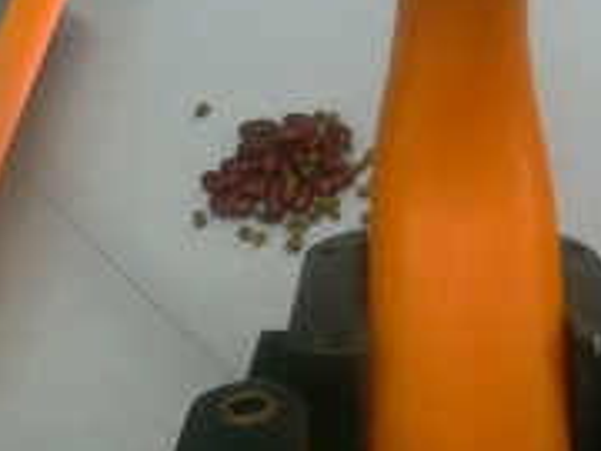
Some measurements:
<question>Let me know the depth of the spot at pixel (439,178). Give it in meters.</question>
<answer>I'd say 0.089 meters.</answer>
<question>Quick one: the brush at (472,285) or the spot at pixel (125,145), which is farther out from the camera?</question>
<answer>The spot at pixel (125,145), I'd say.</answer>
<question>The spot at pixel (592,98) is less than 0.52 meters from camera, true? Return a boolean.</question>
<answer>true</answer>
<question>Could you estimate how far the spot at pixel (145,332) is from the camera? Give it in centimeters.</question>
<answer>Maybe 23.8 centimeters.</answer>
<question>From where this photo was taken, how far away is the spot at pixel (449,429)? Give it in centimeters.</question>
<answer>7.6 centimeters, roughly.</answer>
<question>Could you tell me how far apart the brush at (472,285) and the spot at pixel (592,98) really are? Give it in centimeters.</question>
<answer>Approximately 20.7 centimeters.</answer>
